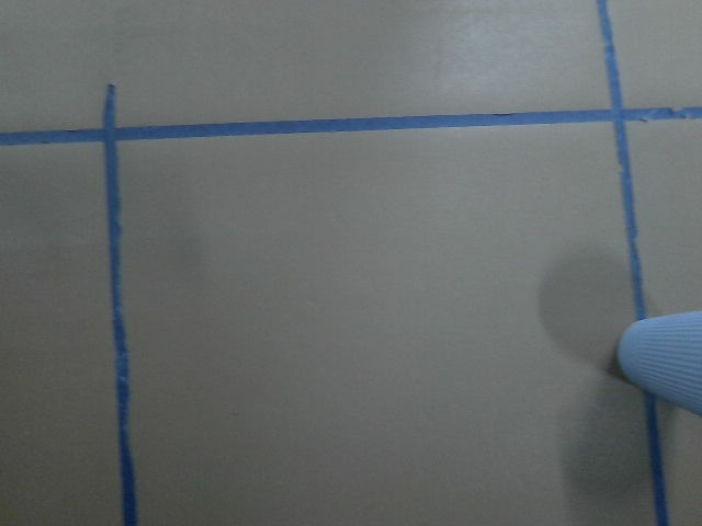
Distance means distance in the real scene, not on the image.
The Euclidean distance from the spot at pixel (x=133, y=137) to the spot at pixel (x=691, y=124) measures 448 mm.
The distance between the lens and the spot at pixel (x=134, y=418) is 370 mm.
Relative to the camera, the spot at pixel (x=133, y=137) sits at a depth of 385 mm.
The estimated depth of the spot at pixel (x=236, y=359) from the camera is 379 mm.
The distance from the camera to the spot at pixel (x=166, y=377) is 374 mm.
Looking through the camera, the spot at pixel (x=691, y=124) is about 421 mm away.
